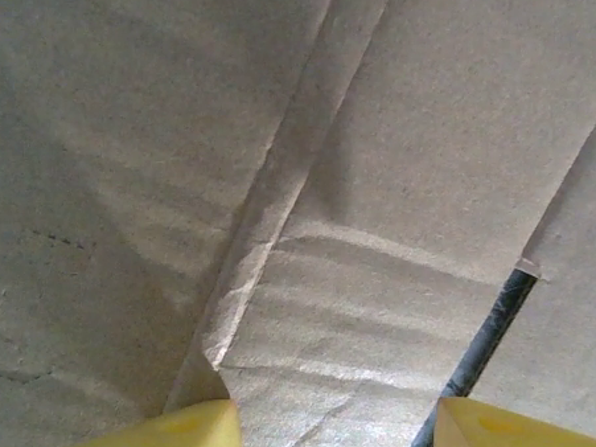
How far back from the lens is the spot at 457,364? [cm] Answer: Looks like 11 cm.
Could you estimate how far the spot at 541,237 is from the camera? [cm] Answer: Looks like 11 cm.
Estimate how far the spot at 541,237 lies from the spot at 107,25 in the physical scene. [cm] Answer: approx 9 cm
